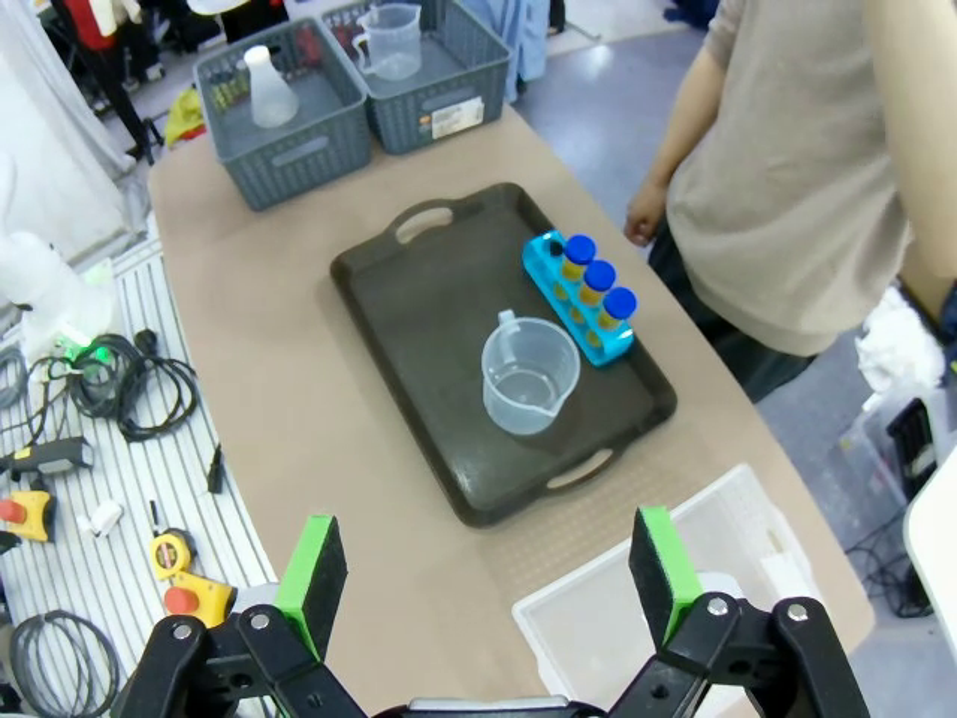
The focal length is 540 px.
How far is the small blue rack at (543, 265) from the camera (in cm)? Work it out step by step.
Actual span ≈ 17.5 cm
Opposite edges: (535, 238), (618, 357)
Span in pixels = √((618 − 535)² + (357 − 238)²) = 145 px
Distance from the camera = focal length × actual span ÷ span in pixels = 540 × 17.5 ÷ 145 = 65.2 cm
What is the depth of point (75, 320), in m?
0.738
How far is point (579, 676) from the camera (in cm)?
51.3
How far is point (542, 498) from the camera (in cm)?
56.0
